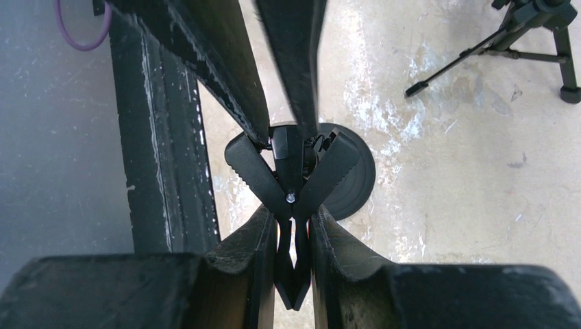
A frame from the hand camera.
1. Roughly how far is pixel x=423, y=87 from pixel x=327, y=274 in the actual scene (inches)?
11.1
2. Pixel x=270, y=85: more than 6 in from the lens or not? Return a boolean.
True
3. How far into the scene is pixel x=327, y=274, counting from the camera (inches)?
3.0
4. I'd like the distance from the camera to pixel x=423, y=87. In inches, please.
12.0
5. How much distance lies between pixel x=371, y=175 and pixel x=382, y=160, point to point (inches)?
0.8
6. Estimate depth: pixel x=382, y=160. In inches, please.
12.9
